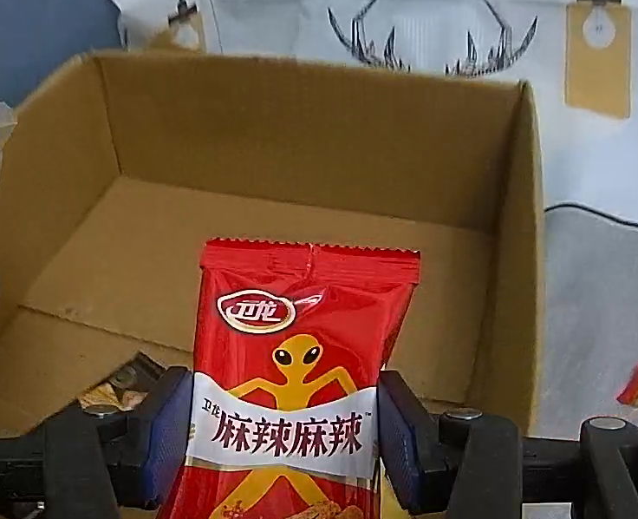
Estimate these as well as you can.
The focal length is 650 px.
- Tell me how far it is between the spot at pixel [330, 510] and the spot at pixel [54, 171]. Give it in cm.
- 31.7 centimetres.
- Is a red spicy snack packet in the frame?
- Yes.
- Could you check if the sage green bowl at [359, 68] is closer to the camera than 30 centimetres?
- I can't see the sage green bowl here.
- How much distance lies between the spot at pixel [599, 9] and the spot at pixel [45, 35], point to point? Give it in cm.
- 46.0 centimetres.
